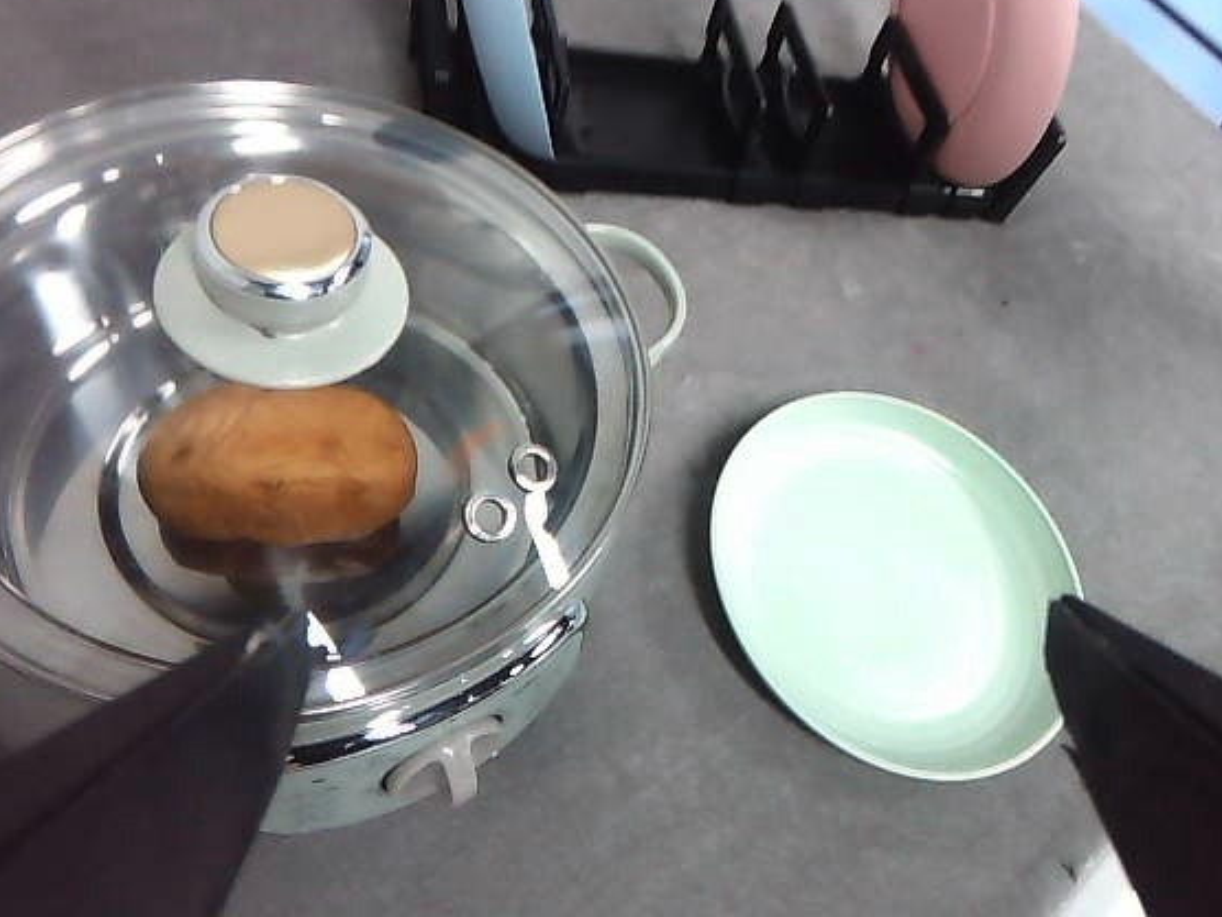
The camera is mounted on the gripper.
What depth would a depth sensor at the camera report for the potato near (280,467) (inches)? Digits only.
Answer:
13.7
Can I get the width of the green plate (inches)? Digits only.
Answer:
7.9
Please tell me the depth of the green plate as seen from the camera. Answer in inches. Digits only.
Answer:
20.5
